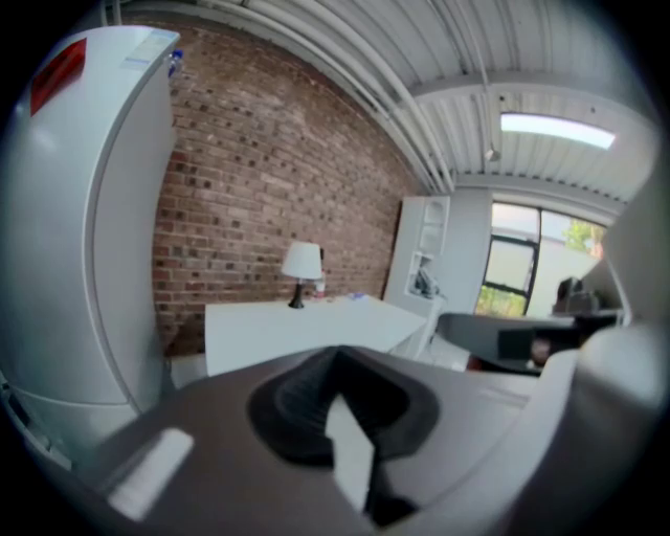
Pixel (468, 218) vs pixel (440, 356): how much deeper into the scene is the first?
~0.45 metres
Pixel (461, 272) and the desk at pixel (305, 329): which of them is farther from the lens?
Pixel (461, 272)
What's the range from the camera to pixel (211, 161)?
~0.57 metres
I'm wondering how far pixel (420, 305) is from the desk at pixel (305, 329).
~1.38 metres
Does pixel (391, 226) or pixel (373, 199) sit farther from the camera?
Pixel (391, 226)
